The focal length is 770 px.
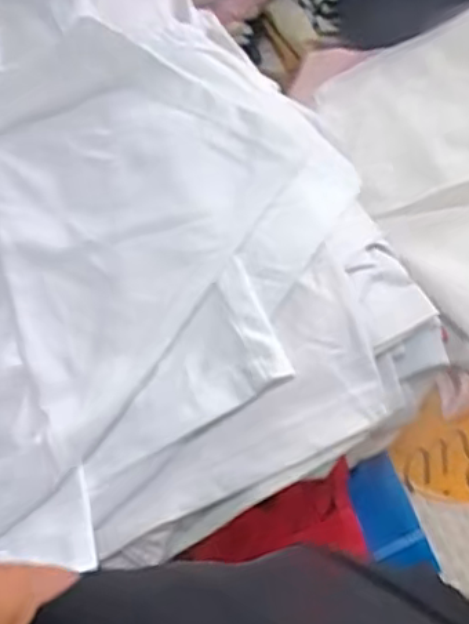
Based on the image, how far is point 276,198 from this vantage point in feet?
1.349

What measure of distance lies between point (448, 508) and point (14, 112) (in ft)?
1.113

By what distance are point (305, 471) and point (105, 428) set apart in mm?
94

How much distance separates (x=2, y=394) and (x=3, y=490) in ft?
0.150

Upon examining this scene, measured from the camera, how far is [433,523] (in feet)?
1.503

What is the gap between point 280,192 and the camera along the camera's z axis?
0.414 meters

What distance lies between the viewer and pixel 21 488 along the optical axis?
1.127 ft

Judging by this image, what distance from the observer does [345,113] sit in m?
0.557

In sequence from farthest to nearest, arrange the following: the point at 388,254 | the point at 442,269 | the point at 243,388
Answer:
the point at 442,269 > the point at 388,254 > the point at 243,388

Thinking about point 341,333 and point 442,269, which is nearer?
point 341,333

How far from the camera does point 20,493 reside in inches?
13.51

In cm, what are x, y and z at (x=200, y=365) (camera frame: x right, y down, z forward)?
(-1.5, 2.5, 36.9)

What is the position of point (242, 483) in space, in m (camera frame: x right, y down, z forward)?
(0.004, 0.079, 0.358)

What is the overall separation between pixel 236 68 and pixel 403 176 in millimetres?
133

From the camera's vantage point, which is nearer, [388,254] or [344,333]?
[344,333]

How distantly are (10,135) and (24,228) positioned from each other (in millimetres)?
61

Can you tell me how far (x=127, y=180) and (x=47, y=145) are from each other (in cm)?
4.9

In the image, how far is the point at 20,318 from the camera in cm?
38.2

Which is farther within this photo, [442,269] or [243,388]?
[442,269]

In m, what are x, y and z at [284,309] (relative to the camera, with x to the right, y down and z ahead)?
(0.026, -0.001, 0.384)

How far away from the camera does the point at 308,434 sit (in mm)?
368

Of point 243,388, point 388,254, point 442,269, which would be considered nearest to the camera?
point 243,388

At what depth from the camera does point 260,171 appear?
0.415m
